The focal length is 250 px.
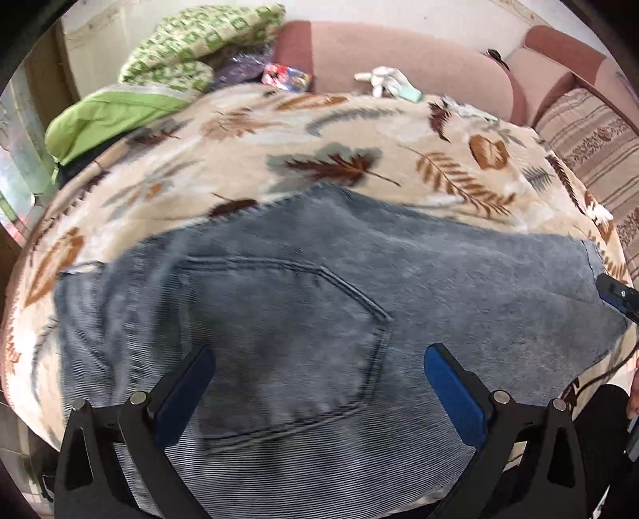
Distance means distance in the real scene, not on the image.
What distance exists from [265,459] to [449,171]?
0.362 meters

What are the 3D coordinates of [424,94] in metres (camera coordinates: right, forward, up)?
(0.272, 0.459, 0.464)

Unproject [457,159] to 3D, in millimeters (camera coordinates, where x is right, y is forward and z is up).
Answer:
(211, 301, 175)

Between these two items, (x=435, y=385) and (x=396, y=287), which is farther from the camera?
(x=396, y=287)

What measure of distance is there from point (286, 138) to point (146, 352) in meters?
0.312

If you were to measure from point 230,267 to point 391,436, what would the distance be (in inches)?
5.37

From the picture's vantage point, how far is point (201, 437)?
0.097 metres

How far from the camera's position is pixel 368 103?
40.8 cm

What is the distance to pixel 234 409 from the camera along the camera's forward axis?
0.111 meters

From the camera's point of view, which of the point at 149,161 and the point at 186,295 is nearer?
the point at 186,295

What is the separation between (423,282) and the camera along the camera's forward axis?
0.156m

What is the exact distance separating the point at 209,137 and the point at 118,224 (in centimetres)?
19.7

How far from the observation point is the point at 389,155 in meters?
0.288

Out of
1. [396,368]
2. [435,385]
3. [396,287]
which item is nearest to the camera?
[435,385]

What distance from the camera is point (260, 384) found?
4.84 inches

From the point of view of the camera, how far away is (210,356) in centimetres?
10.0

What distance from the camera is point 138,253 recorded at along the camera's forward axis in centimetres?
14.1
